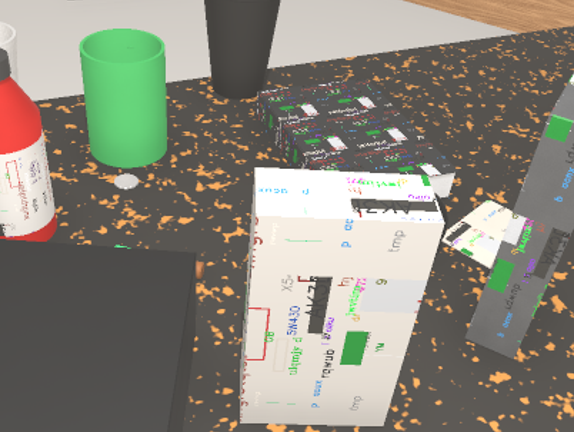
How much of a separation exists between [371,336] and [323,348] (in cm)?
2.8

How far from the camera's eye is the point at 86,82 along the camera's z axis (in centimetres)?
60.5

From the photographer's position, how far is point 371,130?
2.215ft

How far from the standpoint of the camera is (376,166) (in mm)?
626

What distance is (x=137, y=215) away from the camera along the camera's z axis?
589 mm

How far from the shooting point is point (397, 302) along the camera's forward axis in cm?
37.2

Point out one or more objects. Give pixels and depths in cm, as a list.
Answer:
- box [550,202]: 42.3 cm
- bottle [3,150]: 48.5 cm
- card [480,232]: 61.2 cm

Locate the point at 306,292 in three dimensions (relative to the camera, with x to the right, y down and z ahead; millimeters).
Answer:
(10, 40, 364)

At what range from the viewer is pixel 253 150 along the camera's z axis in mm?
685

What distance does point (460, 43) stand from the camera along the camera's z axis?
3.069 ft

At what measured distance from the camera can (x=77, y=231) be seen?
565 millimetres

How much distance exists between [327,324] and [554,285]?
0.269 metres

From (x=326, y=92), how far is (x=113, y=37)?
0.728 ft

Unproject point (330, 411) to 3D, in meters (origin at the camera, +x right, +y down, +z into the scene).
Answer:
(0.027, 0.121, 0.428)
